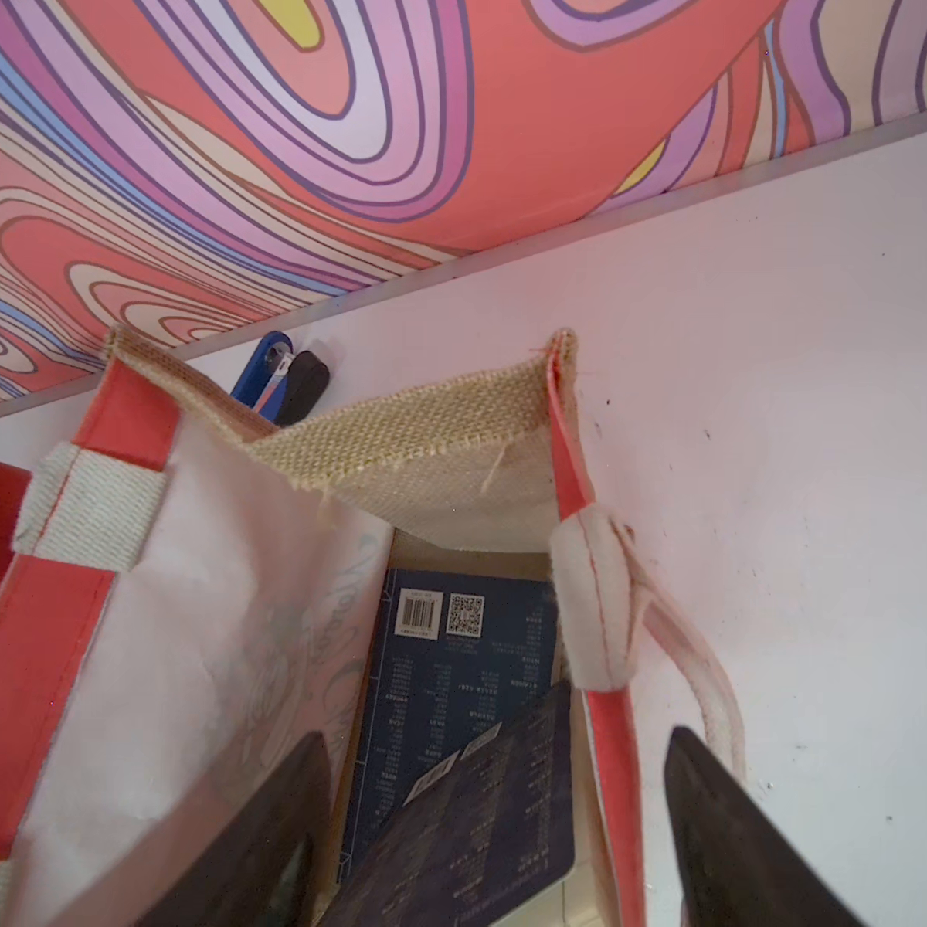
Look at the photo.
How far forward, along the gripper's axis, is the navy book located at column 466, row 632 from the tips of the jaws?

208 mm

right shift needed to reach the navy book located at column 466, row 632? (yes/no)

no

